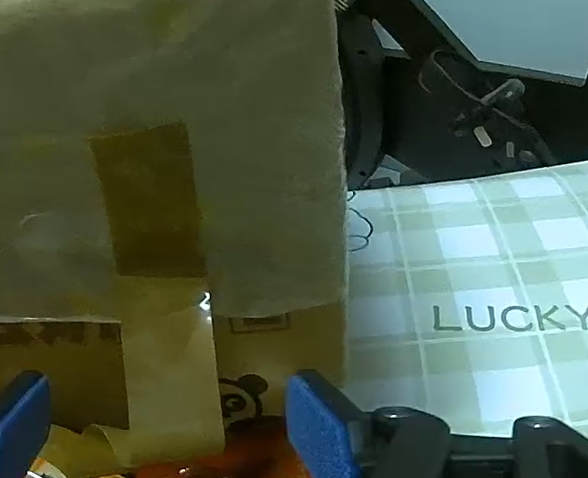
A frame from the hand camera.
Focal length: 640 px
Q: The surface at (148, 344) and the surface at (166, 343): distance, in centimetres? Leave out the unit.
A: 0.6
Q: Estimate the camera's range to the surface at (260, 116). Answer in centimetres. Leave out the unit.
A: 17.9
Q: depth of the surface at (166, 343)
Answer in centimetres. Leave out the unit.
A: 20.1
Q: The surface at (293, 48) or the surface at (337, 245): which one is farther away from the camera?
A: surface at (337, 245)
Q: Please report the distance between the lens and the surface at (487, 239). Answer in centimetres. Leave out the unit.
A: 40.2
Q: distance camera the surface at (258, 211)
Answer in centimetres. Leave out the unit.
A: 19.6
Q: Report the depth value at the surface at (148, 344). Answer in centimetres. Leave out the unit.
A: 19.9
